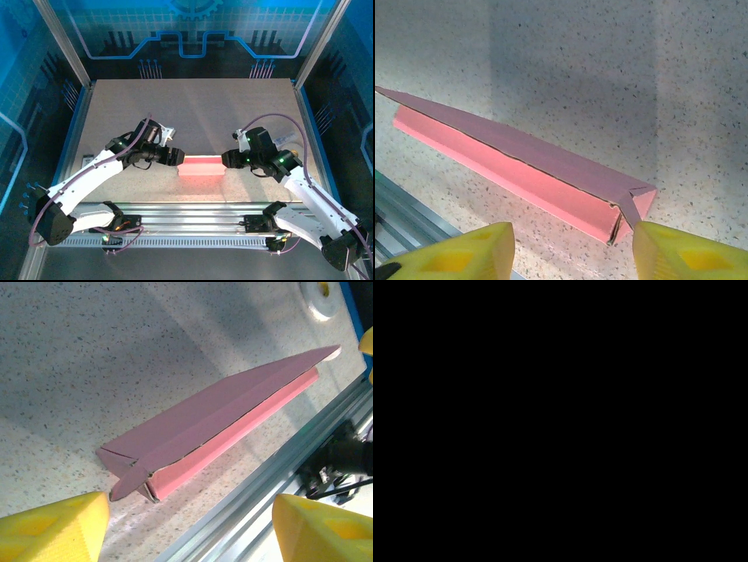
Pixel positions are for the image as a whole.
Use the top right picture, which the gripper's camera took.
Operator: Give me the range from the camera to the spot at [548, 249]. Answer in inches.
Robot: 10.9in
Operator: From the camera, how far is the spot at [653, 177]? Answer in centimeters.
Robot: 24.6cm
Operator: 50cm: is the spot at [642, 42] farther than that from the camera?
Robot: No
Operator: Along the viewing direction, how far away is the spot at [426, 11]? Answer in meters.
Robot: 0.439m
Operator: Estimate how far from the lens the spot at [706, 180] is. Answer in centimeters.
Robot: 22.8cm
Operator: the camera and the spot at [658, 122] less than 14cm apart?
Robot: No
